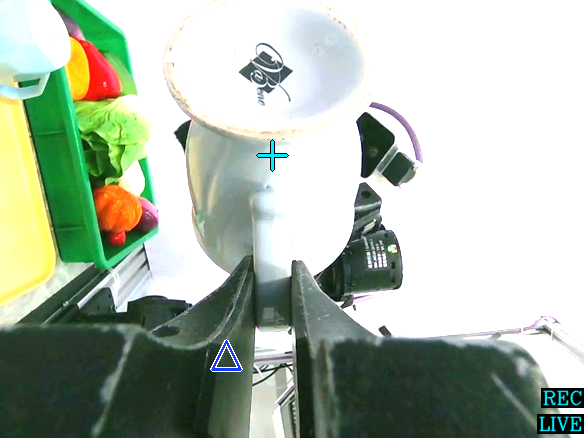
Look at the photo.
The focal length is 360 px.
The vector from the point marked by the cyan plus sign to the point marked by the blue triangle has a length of 7.0cm.
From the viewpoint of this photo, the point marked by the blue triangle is 7.1cm away.
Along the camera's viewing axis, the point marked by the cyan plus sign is 12.1cm out.
